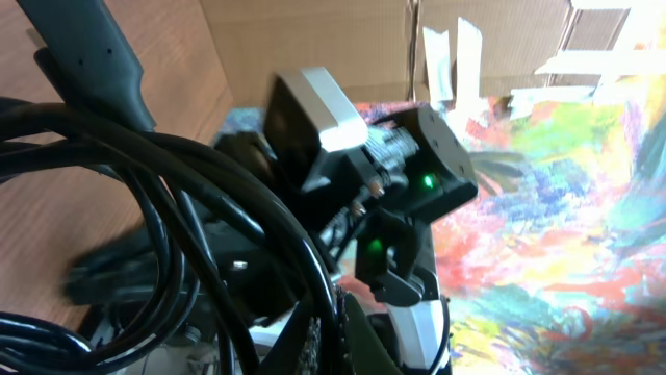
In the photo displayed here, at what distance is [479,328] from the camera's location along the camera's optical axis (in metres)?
1.802

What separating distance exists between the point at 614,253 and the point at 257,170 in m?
1.534

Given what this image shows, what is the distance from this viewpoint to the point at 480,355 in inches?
81.32

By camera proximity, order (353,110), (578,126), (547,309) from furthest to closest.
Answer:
(547,309) > (578,126) > (353,110)

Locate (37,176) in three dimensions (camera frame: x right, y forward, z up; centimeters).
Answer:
(-31.9, 36.1, 1.2)

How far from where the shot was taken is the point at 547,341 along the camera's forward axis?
72.73 inches

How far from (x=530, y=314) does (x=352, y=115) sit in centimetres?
188.9

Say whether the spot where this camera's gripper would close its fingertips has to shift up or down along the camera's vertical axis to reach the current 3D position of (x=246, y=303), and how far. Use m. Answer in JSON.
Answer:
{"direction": "down", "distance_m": 0.029}

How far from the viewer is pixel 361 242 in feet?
0.857

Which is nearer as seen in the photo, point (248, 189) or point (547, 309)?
point (248, 189)

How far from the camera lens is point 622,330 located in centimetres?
169.3

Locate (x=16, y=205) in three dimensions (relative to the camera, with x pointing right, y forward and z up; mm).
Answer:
(-321, 338, -18)

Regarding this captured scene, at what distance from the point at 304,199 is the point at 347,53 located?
647 millimetres

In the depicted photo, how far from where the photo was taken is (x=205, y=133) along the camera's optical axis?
0.716 metres

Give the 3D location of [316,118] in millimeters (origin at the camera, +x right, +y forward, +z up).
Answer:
(-7, 136, 28)

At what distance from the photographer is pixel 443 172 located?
20.4cm

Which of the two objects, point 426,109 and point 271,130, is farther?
point 426,109

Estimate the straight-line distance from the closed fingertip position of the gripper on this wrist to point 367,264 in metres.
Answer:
0.168

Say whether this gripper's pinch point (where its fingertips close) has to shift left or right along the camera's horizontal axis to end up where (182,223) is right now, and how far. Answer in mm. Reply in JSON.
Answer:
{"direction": "left", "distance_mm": 39}

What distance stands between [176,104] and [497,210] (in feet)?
3.294

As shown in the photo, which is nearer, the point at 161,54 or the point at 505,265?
the point at 161,54

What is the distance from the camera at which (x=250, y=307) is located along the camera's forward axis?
18.2cm

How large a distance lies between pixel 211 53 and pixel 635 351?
256.4 centimetres

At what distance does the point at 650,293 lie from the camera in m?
1.410

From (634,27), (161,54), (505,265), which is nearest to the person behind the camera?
(161,54)

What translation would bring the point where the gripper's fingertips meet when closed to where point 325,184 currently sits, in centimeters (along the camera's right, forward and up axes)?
(-0.3, 6.8, 3.5)

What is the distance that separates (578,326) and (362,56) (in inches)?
70.27
